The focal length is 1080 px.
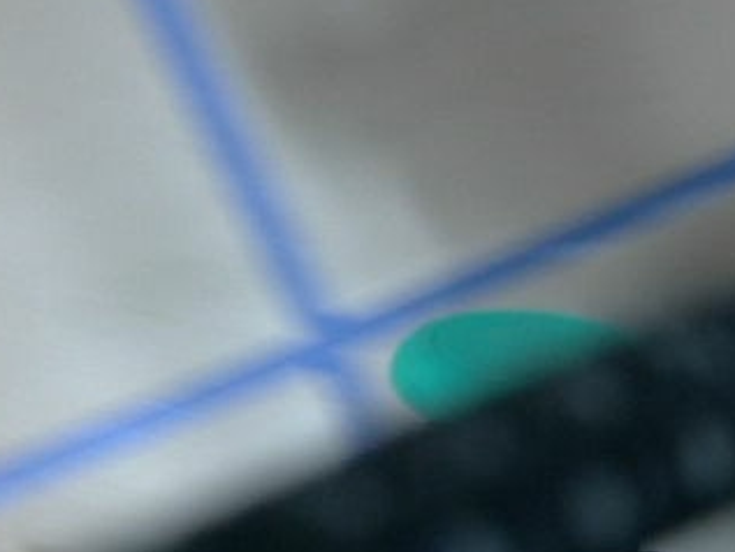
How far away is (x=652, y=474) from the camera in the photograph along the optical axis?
0.153 m

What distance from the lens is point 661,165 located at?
278 millimetres

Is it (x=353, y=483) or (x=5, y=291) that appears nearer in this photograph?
(x=353, y=483)

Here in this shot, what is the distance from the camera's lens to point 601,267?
285 millimetres

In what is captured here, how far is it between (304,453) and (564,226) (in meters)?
0.095

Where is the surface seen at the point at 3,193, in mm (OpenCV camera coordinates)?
(-95, -22, 285)

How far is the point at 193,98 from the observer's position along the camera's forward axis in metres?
0.275

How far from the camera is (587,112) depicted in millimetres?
274

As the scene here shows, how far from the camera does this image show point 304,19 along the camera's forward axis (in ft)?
0.881

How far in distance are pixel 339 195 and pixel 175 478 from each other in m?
0.093

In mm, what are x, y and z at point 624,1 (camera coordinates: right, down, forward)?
(65, -69, 266)

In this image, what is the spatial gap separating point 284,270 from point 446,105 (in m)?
0.061

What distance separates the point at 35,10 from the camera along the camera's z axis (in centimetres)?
27.3

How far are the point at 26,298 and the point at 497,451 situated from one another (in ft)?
0.587

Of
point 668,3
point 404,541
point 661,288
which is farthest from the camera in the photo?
point 661,288

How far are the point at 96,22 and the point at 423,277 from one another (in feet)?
0.348

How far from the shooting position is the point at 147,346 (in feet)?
0.965

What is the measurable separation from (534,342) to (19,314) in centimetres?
13.8

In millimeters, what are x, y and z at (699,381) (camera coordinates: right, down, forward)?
(50, 16, 161)

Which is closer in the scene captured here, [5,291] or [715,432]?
[715,432]

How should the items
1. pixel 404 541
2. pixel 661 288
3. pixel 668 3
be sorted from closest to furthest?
pixel 404 541
pixel 668 3
pixel 661 288

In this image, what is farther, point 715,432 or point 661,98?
point 661,98

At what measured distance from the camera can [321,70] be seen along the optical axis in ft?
0.892
